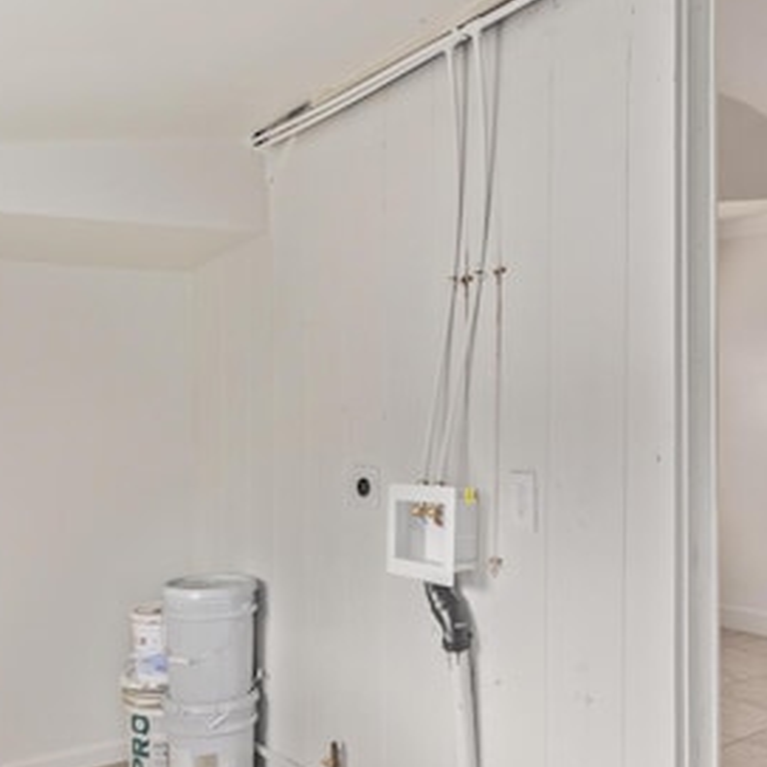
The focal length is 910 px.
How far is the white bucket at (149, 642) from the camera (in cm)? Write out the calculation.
Edge pixels: (147, 605), (147, 690)
True size ≈ 31.1 cm
Apparent size = 690 − 605 = 85 px
Distance = focal length × true size / apparent size = 910 × 31.1 / 85 = 333.0 cm
